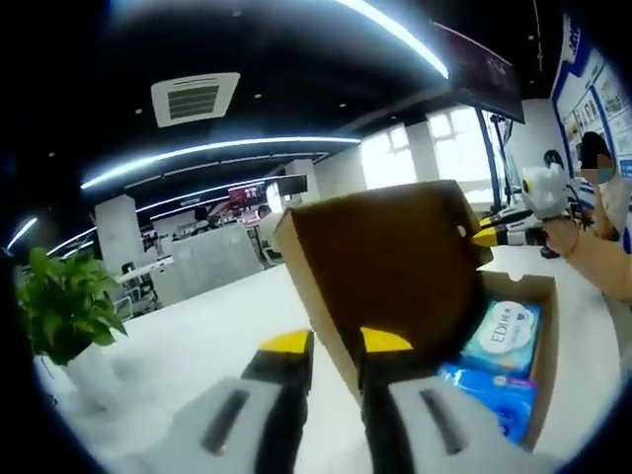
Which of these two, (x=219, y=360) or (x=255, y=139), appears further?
(x=255, y=139)

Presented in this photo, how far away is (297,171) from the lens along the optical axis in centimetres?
559.2

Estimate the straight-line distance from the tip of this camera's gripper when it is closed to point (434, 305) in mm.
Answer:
141

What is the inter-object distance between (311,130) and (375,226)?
457.2 centimetres

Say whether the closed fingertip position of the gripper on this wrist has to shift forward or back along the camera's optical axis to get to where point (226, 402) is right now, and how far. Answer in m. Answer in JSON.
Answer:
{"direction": "back", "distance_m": 0.083}

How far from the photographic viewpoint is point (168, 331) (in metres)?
0.431

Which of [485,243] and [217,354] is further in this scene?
[217,354]

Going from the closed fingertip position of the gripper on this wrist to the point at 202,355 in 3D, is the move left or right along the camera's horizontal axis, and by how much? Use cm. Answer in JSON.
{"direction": "left", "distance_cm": 27.2}

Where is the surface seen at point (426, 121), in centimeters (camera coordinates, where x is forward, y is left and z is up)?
(383.7, -217.5, 269.7)

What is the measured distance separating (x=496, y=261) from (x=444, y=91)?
4019mm

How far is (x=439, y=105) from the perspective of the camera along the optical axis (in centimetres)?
331.6

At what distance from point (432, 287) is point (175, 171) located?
5086 millimetres

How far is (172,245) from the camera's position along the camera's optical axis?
0.813m

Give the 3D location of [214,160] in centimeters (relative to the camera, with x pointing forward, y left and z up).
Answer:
(394.3, 265.1, 180.5)

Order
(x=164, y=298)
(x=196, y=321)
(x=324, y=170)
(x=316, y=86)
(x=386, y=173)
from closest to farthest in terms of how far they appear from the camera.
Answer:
(x=196, y=321) → (x=164, y=298) → (x=316, y=86) → (x=386, y=173) → (x=324, y=170)

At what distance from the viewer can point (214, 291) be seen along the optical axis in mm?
735

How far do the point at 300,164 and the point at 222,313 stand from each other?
5.691 m

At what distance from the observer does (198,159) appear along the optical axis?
3.536m

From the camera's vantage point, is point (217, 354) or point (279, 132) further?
point (279, 132)

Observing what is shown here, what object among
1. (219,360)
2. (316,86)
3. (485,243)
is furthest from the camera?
(316,86)

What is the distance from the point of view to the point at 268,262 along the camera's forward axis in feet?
8.749

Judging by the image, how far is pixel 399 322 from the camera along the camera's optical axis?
0.169 m

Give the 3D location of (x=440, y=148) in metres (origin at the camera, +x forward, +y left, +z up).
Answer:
(3.834, -2.443, 2.028)

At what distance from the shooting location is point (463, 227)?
275 millimetres

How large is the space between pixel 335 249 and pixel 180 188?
5836mm

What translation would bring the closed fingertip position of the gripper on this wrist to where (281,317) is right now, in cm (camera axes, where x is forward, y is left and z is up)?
(34.6, 11.7, -13.9)

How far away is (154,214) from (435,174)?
6947 millimetres
